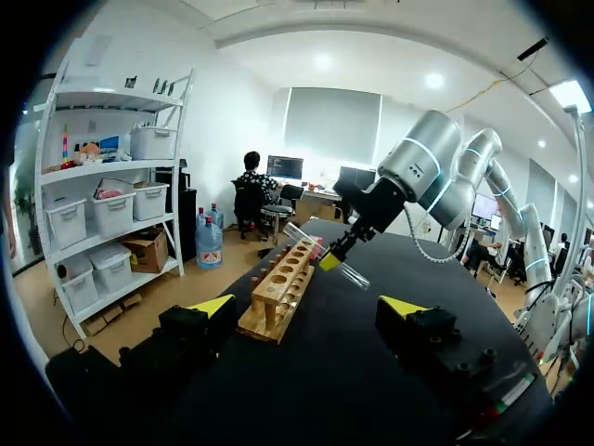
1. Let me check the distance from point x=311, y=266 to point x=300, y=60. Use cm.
255 cm.
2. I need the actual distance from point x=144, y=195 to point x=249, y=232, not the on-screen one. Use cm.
187 cm.
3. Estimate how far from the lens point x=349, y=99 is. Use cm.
249 cm.
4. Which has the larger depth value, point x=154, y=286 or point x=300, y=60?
Point x=300, y=60.
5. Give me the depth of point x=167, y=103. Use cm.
94 cm.
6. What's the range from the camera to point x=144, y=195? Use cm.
97 cm.
